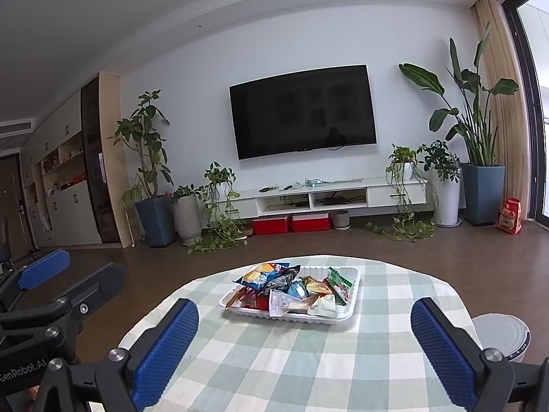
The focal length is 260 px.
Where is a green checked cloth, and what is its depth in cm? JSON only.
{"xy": [264, 401], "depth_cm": 28.8}
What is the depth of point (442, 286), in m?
0.49
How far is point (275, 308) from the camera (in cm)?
41.5
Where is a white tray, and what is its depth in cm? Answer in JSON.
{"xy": [343, 317], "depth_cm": 40.6}
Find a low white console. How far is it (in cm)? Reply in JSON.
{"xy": [367, 193], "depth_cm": 205.0}
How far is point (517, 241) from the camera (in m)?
1.61
